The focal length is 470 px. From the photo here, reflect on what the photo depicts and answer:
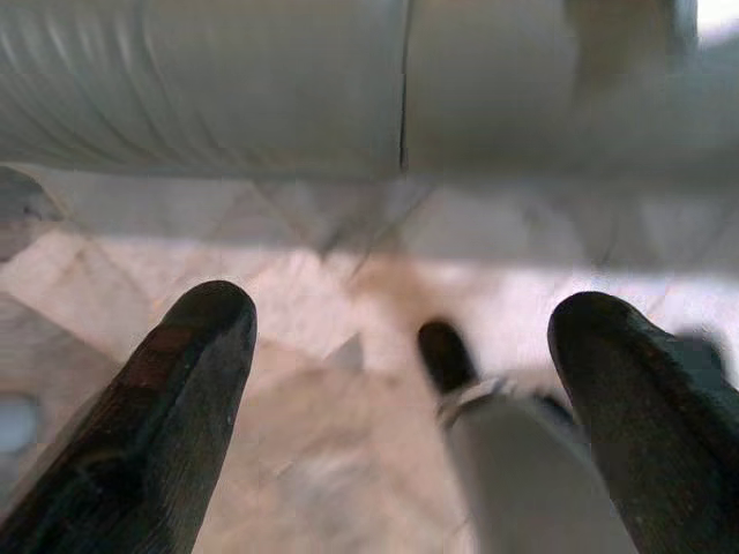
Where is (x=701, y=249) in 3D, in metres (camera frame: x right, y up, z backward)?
(0.446, 0.039, -0.635)

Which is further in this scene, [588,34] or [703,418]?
[588,34]

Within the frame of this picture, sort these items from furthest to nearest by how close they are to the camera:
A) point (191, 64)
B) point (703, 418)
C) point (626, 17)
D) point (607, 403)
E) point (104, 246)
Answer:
point (104, 246) → point (191, 64) → point (626, 17) → point (607, 403) → point (703, 418)

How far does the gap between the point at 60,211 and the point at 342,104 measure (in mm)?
694

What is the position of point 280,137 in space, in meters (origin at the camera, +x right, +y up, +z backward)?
(-0.062, 0.092, -0.308)

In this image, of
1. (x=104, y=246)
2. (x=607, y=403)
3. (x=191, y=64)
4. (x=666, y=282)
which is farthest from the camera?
(x=104, y=246)

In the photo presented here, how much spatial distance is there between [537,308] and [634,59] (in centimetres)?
45.2

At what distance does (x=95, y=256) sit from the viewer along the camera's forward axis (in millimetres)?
750

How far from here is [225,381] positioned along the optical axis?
8.5 cm

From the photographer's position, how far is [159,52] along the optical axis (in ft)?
0.898

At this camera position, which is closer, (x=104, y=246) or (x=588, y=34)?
(x=588, y=34)

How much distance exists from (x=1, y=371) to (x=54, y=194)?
30.6 centimetres

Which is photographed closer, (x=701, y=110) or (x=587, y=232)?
(x=701, y=110)

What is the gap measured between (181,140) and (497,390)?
268mm

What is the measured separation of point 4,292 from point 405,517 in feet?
2.417

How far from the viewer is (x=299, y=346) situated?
68.9 cm

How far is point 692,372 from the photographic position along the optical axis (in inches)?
2.67

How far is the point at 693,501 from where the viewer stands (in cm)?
6.1

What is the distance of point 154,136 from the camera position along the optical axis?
1.058 feet

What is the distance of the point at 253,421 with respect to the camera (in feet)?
2.268

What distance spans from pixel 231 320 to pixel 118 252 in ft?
2.495

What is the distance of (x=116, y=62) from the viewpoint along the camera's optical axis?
0.282 m

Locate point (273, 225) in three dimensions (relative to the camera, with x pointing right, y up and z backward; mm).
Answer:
(-151, 79, -706)
